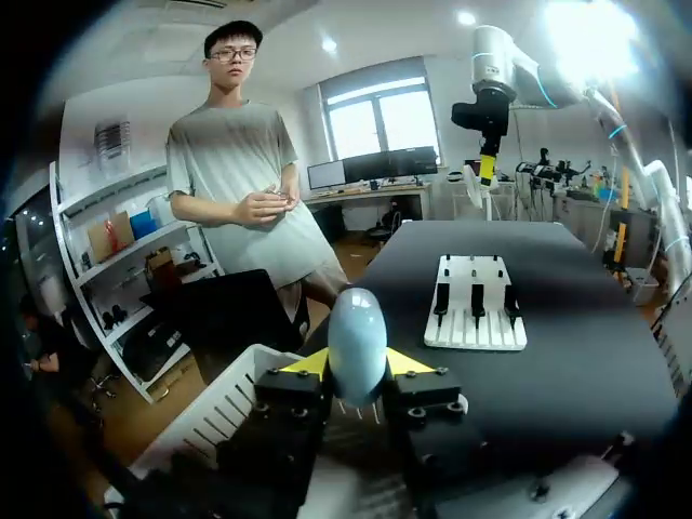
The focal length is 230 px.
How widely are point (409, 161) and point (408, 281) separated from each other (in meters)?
2.337

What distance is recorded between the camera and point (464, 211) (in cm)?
246.2

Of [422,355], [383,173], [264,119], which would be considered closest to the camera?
[422,355]

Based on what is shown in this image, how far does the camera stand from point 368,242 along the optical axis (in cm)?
290.9

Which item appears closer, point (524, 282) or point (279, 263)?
point (524, 282)

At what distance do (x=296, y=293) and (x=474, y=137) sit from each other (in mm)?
2746

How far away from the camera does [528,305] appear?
31.3 cm

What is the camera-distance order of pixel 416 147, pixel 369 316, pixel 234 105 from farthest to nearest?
pixel 416 147, pixel 234 105, pixel 369 316

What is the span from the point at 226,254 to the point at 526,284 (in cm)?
79.9

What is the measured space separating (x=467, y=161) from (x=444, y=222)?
6.463ft

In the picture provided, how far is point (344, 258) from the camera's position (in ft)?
8.420

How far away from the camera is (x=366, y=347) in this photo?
0.087 meters

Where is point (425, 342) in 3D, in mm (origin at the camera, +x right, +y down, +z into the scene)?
(99, 111, 302)

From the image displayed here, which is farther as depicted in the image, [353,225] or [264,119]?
[353,225]

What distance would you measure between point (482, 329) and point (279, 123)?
0.826 metres

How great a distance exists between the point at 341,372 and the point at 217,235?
2.209 ft

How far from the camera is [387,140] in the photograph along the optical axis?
2.713 metres

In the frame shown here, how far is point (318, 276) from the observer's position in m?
0.799

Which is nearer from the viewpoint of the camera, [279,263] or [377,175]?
[279,263]

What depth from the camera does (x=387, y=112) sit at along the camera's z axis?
254.2cm

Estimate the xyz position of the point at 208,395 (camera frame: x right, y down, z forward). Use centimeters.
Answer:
(-16.1, 14.2, 17.8)

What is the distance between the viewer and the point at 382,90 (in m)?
2.399

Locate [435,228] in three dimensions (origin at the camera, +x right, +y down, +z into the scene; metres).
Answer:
(0.282, -0.128, 0.773)
